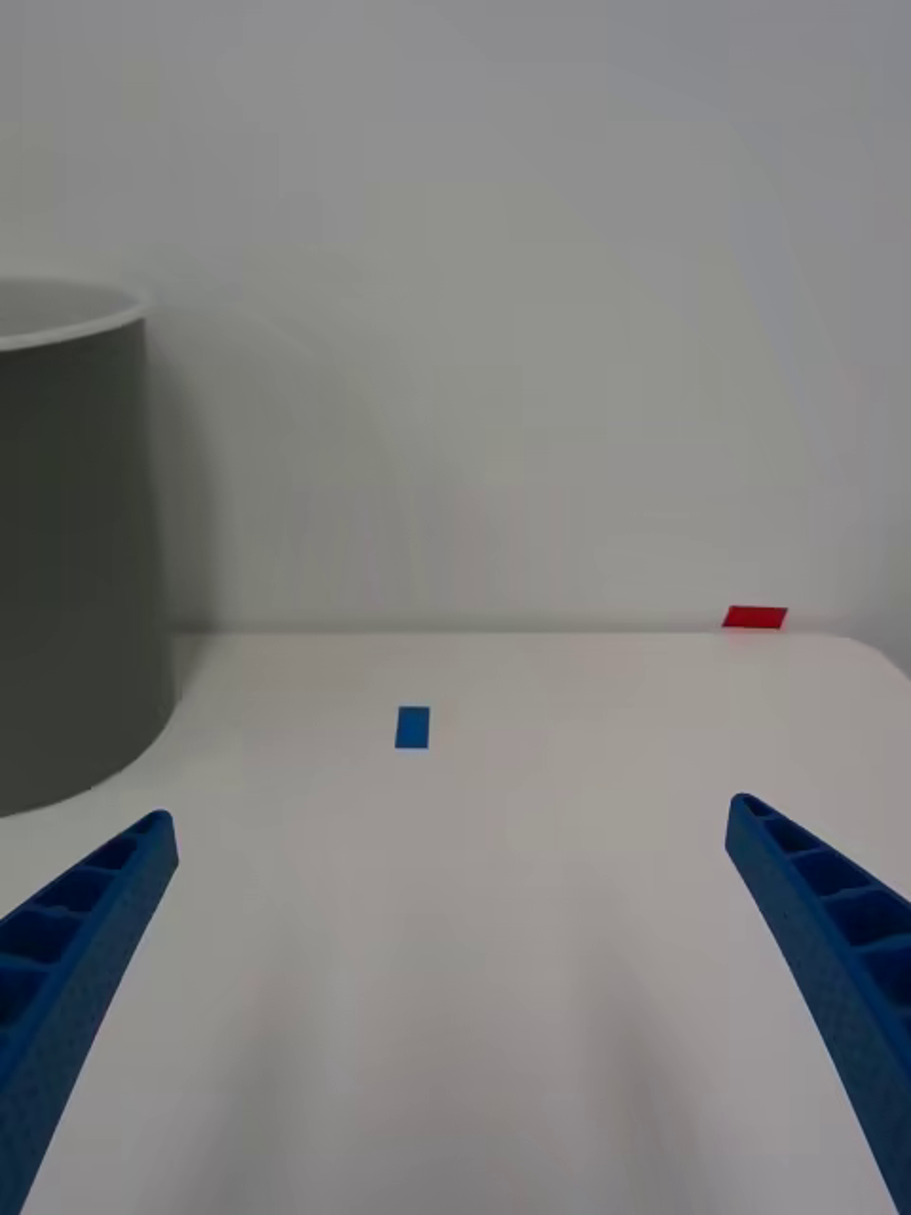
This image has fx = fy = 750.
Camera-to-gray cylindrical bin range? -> 36.4 cm
